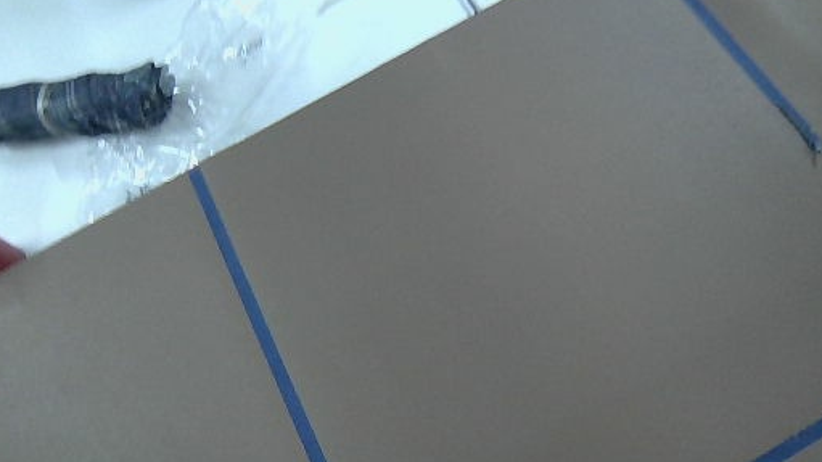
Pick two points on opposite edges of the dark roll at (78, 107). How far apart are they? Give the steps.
True size ~ 5.5 cm
Opposite edges: (74, 78), (83, 135)
Apparent size = sqrt((83 - 74)**2 + (135 - 78)**2) = 58 px
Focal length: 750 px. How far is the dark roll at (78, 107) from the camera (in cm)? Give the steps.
Depth = focal length * true size / apparent size = 750 * 5.5 / 58 = 71.1 cm
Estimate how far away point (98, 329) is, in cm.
54.8
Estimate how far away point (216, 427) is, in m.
0.509
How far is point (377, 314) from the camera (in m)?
0.524
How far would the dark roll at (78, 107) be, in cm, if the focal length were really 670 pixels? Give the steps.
Depth = focal length * true size / apparent size = 670 * 5.5 / 58 = 63.5 cm
